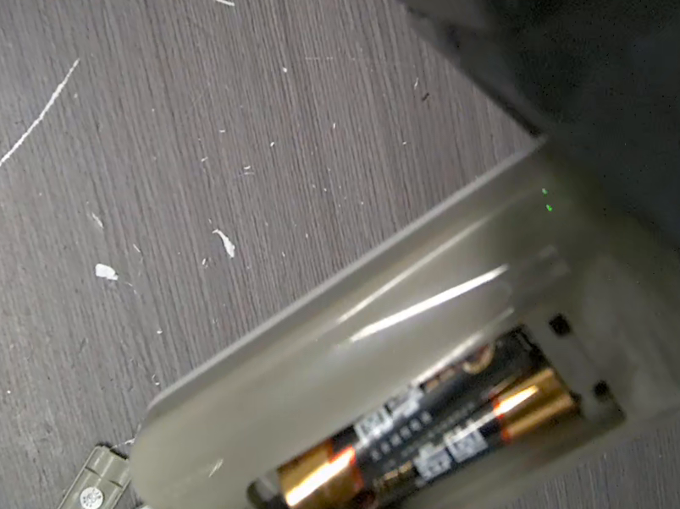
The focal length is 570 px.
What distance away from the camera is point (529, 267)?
82mm

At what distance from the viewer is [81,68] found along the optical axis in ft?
0.870

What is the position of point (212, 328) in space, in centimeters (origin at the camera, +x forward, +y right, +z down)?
(30.0, -6.8, 3.5)

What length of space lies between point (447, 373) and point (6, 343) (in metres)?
0.263

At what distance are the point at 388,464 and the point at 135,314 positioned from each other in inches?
8.87

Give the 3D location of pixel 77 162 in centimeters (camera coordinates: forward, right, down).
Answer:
(27.2, -13.0, -4.3)

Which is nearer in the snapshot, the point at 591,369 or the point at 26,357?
the point at 591,369

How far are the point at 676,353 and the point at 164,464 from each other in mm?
82

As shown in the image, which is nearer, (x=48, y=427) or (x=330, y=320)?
(x=330, y=320)

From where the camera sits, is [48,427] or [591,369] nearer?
[591,369]

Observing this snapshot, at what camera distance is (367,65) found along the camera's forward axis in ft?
0.965

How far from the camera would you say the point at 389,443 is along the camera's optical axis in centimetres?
9.4

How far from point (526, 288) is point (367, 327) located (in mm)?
23

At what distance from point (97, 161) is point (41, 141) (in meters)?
0.027

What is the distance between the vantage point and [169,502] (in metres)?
0.100

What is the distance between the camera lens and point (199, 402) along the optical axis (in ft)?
0.317

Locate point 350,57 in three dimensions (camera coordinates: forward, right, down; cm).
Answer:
(29.1, 0.4, -9.7)

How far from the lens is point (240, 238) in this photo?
295 mm

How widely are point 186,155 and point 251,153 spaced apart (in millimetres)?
33

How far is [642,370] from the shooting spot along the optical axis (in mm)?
88

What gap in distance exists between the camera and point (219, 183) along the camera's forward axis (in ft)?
0.945

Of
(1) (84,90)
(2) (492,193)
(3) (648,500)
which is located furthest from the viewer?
(3) (648,500)

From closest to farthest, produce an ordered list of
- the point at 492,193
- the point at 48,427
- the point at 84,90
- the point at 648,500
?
the point at 492,193, the point at 84,90, the point at 48,427, the point at 648,500
